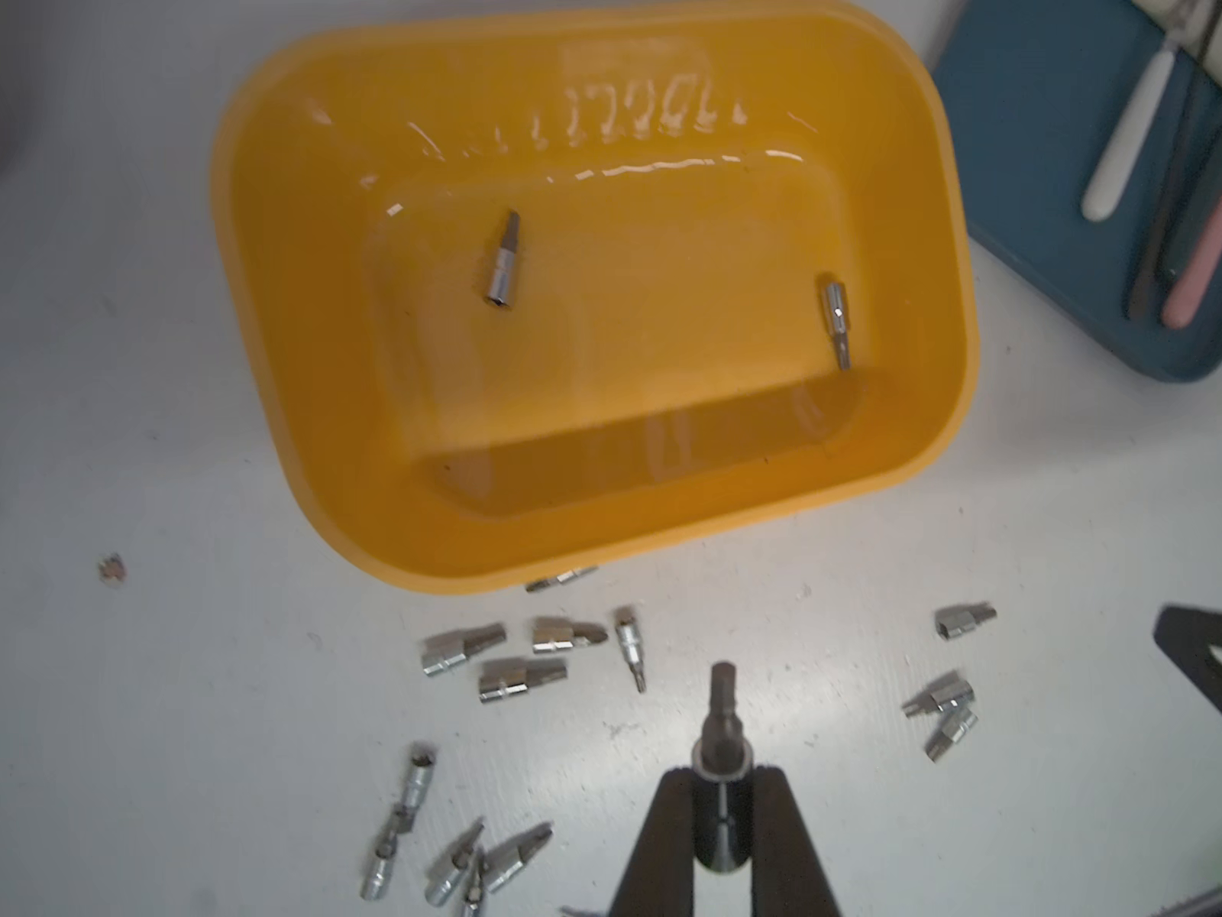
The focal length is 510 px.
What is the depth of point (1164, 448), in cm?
31.1
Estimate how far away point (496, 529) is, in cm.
21.9
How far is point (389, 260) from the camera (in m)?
0.216
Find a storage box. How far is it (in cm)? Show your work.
Pixel: (295, 332)
Edge pixels: (244, 339), (964, 218)
Span in pixels = √((964 − 244)² + (339 − 218)²) = 730 px
Real span ≈ 25.5 cm
Depth = focal length × real span ÷ span in pixels = 510 × 25.5 ÷ 730 = 17.8 cm
